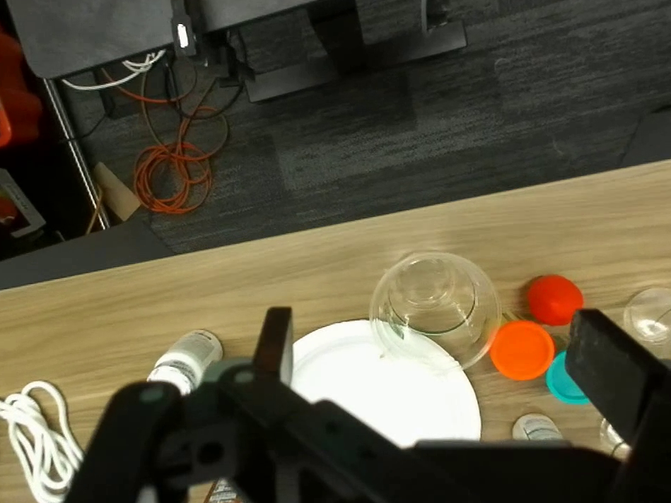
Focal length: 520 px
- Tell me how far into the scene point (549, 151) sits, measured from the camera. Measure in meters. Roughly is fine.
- 1.5 m
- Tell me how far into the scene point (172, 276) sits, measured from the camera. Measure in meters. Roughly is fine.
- 0.5 m
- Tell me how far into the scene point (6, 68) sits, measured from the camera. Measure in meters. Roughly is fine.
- 1.3 m
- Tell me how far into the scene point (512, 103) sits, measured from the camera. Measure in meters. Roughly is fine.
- 1.5 m
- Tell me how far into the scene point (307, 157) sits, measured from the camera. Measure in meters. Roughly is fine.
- 1.6 m
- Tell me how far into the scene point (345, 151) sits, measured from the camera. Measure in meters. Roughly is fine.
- 1.5 m
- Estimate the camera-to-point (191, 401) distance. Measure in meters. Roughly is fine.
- 0.1 m
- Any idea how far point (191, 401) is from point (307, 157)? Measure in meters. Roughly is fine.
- 1.5 m
